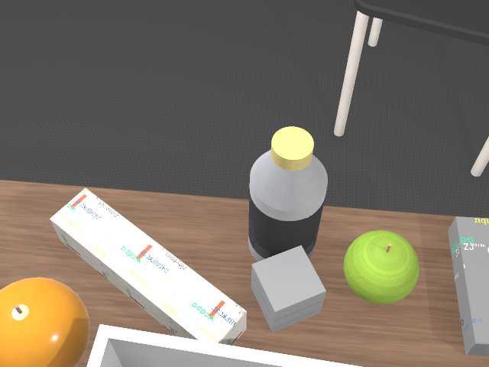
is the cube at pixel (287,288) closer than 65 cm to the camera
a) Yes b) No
a)

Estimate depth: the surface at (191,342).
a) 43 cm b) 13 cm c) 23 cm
a)

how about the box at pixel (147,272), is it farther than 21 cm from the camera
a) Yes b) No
a)

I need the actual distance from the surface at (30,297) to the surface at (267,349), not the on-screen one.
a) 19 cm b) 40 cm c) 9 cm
a)

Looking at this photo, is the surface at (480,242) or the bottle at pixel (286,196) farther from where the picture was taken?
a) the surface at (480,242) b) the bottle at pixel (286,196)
a)

